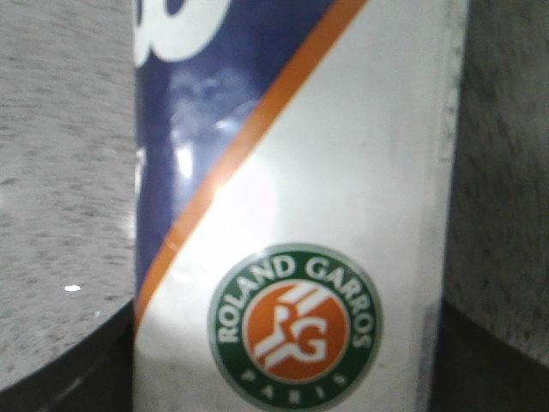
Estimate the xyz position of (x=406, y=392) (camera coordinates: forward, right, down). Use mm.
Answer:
(81, 25, 37)

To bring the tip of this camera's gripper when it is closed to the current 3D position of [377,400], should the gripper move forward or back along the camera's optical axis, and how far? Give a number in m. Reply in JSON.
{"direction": "back", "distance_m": 0.033}

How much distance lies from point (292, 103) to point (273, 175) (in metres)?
0.013

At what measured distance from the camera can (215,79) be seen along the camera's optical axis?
75 millimetres

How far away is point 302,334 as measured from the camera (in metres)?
0.079

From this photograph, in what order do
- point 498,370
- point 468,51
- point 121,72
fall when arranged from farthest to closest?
point 121,72, point 468,51, point 498,370

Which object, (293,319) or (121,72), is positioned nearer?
(293,319)

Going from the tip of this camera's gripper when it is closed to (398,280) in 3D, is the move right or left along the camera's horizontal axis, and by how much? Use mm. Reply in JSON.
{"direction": "right", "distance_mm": 21}

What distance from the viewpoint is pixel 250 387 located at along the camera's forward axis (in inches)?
3.20

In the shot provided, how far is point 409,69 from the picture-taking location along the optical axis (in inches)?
3.00

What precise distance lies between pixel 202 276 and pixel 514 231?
12.6cm

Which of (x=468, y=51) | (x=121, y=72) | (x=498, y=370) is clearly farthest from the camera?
(x=121, y=72)

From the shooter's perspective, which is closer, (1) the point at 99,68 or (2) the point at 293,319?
(2) the point at 293,319

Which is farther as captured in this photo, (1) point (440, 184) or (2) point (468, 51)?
(2) point (468, 51)

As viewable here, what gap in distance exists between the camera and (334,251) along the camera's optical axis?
7.7 centimetres

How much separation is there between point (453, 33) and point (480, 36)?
0.084 m

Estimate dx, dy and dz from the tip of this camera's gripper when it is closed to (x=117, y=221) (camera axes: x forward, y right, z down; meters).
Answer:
(0.066, -0.070, -0.021)

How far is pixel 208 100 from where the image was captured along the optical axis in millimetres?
76

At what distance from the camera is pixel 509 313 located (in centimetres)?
15.8

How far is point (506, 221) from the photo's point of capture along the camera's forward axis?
15.5 centimetres

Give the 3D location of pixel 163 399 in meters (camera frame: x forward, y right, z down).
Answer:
(0.079, -0.020, 0.038)

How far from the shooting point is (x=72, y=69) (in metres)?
0.178

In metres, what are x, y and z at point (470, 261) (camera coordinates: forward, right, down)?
(0.159, 0.074, 0.024)

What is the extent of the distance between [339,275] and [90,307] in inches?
5.88

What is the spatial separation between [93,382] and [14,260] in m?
0.151

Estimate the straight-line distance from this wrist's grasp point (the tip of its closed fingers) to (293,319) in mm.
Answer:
39
